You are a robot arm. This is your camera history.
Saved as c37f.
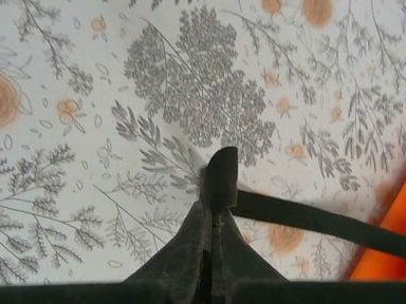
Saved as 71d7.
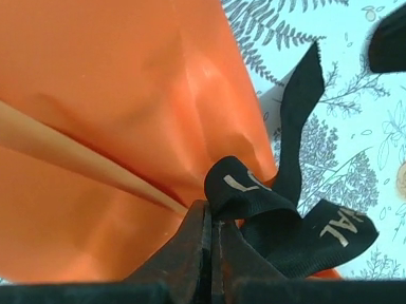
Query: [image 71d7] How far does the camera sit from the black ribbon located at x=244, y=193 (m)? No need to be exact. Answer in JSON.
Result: {"result_m": 0.13}
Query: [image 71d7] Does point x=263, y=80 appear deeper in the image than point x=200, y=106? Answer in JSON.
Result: {"result": true}
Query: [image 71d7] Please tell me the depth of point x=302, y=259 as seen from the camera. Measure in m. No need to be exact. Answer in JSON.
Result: {"result_m": 0.14}
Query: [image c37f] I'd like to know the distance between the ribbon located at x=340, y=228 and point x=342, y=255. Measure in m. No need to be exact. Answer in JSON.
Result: {"result_m": 0.04}
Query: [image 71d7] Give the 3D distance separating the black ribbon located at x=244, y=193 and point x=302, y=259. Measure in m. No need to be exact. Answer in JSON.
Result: {"result_m": 0.03}
